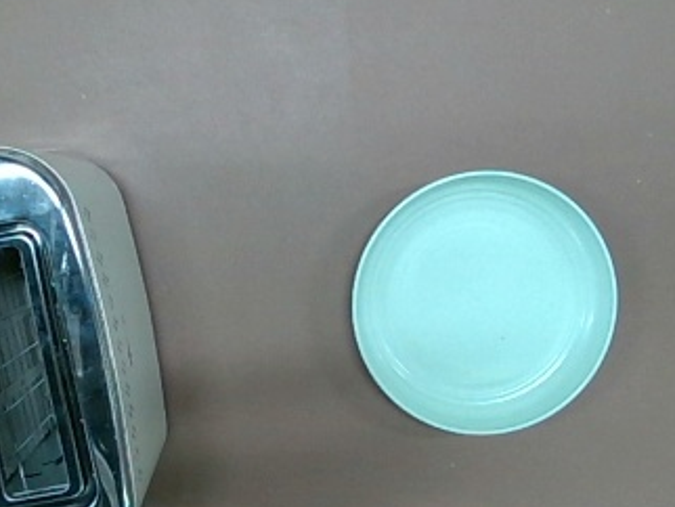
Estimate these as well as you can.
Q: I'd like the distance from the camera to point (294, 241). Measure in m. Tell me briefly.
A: Seen from the camera, point (294, 241) lies at a depth of 0.618 m.
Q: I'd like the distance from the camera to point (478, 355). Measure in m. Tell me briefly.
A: Seen from the camera, point (478, 355) lies at a depth of 0.633 m.
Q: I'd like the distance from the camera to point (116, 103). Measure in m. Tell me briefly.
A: Seen from the camera, point (116, 103) lies at a depth of 0.595 m.
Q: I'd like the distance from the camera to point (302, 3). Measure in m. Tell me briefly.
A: Seen from the camera, point (302, 3) lies at a depth of 0.602 m.
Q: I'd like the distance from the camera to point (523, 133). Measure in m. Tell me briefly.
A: Seen from the camera, point (523, 133) lies at a depth of 0.627 m.
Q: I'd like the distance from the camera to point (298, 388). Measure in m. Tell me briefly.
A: Seen from the camera, point (298, 388) lies at a depth of 0.629 m.
